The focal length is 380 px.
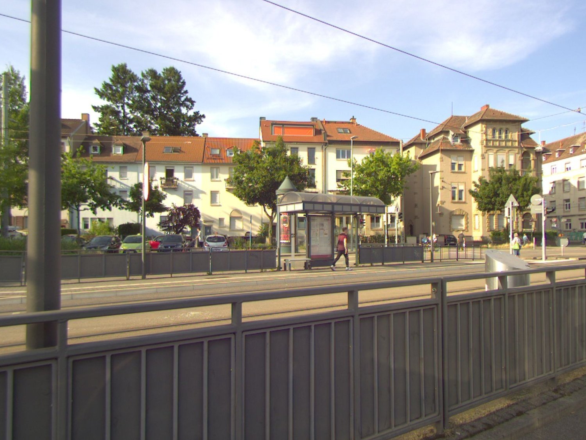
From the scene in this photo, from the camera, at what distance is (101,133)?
50122mm

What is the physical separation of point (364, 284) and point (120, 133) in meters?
48.2

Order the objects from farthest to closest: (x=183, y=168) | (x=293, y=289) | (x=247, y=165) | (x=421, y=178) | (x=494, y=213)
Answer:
(x=421, y=178), (x=494, y=213), (x=183, y=168), (x=247, y=165), (x=293, y=289)

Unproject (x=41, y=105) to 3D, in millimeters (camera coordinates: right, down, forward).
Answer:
(-868, -378, 1294)

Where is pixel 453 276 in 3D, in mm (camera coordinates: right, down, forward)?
(5571, 1883, 13582)

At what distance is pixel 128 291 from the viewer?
9.63 metres

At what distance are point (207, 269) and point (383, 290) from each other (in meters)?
6.63

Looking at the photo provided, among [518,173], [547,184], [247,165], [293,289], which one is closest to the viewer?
[293,289]

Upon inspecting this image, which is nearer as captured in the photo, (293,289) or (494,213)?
(293,289)

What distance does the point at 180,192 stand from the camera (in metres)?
47.3

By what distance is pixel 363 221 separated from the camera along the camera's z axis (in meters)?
48.5

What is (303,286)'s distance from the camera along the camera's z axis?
10822 mm

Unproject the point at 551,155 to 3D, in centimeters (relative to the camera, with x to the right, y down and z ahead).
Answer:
(4799, -1148, 7356)

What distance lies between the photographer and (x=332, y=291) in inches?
385

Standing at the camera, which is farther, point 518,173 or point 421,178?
point 421,178

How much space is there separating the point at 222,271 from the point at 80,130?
4523 centimetres

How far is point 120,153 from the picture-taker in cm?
4669

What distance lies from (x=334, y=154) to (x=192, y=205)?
19.8 m

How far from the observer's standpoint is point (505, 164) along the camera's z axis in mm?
51674

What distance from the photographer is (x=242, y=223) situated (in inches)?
1902

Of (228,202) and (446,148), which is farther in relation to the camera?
(446,148)

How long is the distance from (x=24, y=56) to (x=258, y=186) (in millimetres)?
36082

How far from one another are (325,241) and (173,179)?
34.8 m
